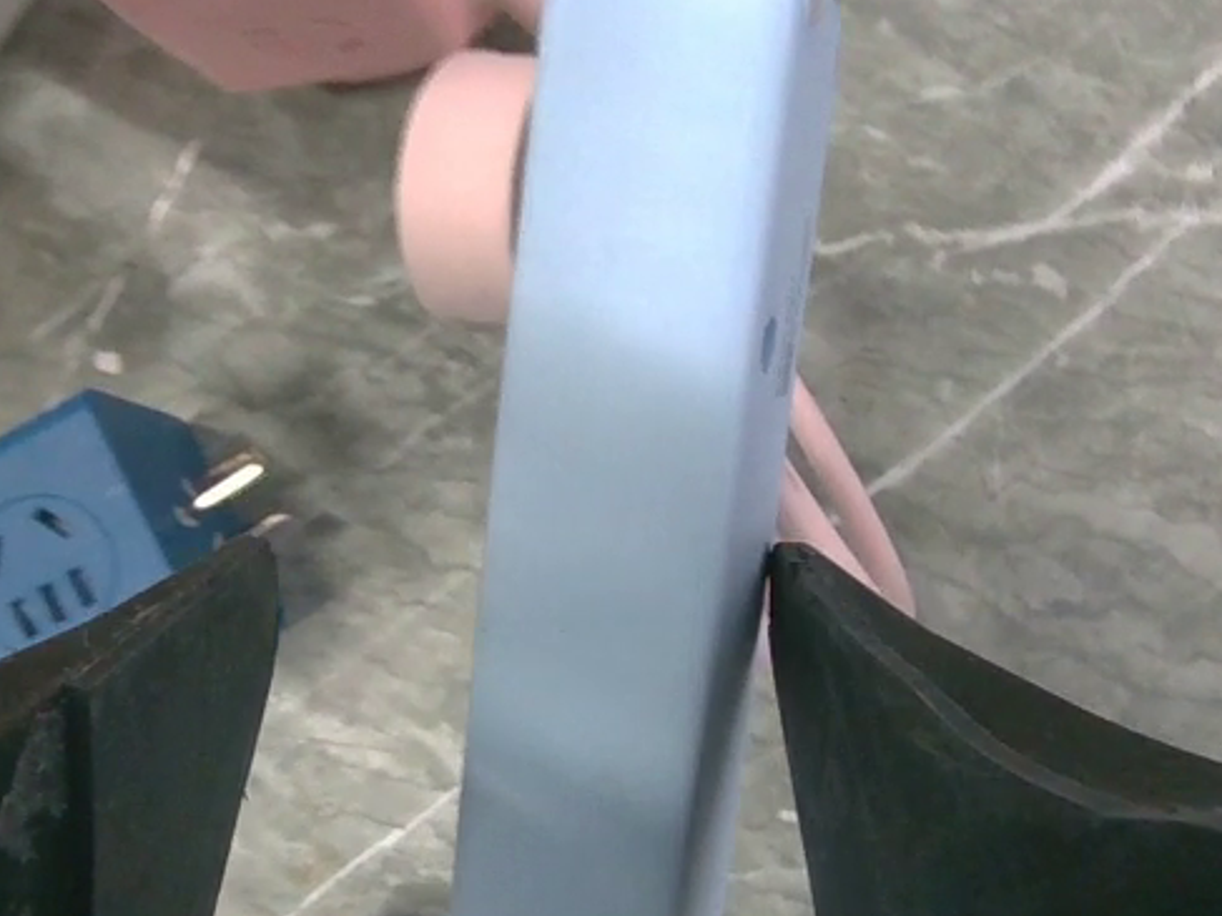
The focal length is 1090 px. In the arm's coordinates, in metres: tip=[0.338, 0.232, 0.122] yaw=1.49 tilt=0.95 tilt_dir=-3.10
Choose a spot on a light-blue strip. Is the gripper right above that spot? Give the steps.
Light-blue strip: at (643, 407)
Spot straight below the gripper: (517, 563)
Error right in the picture ≈ 0.021 m
Error up in the picture ≈ 0.018 m
Picture right, in the arm's axes = (cos(yaw), sin(yaw)) = (cos(1.49), sin(1.49)) = (0.081, 0.997)
Picture up, in the arm's axes = (-sin(yaw), cos(yaw)) = (-0.997, 0.081)
Move = error right × picture right + error up × picture up = 0.021 × (0.081, 0.997) + 0.018 × (-0.997, 0.081) = (-0.016, 0.022) m
New position = tip + move = (0.338, 0.232) + (-0.016, 0.022) = (0.322, 0.254) m
Length of the move = √((-0.016)² + 0.022²) = 0.027 m
Lined up (within 0.02 m)? 0.027 ≥ 0.02, so no
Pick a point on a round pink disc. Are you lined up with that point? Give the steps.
Round pink disc: at (450, 181)
Spot straight below the gripper: (517, 563)
Error right in the picture ≈ -0.003 m
Error up in the picture ≈ 0.045 m
Picture right, in the arm's axes = (cos(yaw), sin(yaw)) = (cos(1.49), sin(1.49)) = (0.081, 0.997)
Picture up, in the arm's axes = (-sin(yaw), cos(yaw)) = (-0.997, 0.081)
Move = error right × picture right + error up × picture up = -0.003 × (0.081, 0.997) + 0.045 × (-0.997, 0.081) = (-0.045, 0.001) m
New position = tip + move = (0.338, 0.232) + (-0.045, 0.001) = (0.293, 0.233) m
Length of the move = √((-0.045)² + 0.001²) = 0.045 m
Lined up (within 0.02 m)? 0.045 ≥ 0.02, so no
